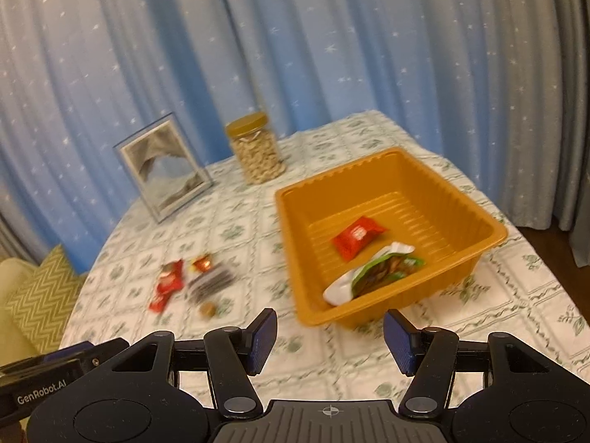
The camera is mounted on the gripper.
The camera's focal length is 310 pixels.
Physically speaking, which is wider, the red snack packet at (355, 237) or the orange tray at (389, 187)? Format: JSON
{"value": "orange tray"}

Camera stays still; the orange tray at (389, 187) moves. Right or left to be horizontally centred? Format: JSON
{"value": "left"}

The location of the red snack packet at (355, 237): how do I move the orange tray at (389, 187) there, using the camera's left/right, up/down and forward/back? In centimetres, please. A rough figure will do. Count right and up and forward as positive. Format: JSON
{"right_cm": -6, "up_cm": -8, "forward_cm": -9}

